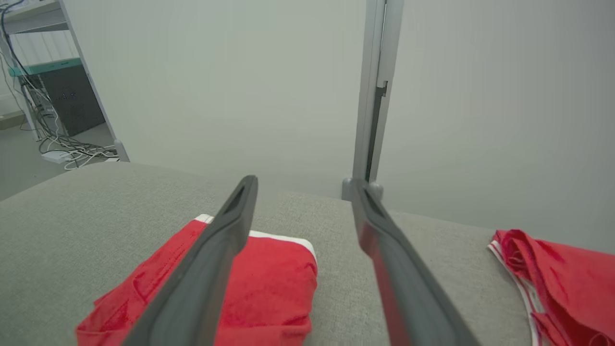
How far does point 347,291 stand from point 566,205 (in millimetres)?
594

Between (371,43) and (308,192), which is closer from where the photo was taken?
(371,43)

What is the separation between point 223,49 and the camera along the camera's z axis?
0.613 meters

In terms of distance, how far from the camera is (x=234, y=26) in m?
0.574

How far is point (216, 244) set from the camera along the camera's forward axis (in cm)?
7.0

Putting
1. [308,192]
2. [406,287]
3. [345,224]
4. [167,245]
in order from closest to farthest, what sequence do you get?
[406,287] → [167,245] → [345,224] → [308,192]

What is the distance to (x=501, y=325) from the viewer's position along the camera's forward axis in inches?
8.00

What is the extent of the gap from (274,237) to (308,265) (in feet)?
0.135

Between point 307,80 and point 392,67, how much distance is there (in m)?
0.195

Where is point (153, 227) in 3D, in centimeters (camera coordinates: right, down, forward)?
(-20.7, 7.9, 31.7)

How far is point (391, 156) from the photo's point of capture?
23.25 inches

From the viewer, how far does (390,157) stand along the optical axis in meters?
0.592

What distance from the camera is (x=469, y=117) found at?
0.488 m

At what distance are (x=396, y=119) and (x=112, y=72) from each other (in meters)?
0.943

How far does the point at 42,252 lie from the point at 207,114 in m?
0.534

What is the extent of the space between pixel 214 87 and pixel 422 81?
1.777ft

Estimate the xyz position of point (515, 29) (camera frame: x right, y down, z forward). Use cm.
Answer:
(36.5, -24.2, 39.7)

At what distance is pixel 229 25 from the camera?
1.893 feet

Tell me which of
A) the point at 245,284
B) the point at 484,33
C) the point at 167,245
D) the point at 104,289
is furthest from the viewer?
the point at 484,33

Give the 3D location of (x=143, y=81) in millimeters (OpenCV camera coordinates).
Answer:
(-536, -286, 771)

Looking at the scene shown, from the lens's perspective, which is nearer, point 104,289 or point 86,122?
point 104,289

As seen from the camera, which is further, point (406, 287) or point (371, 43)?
point (371, 43)

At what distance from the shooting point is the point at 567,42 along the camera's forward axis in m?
0.378
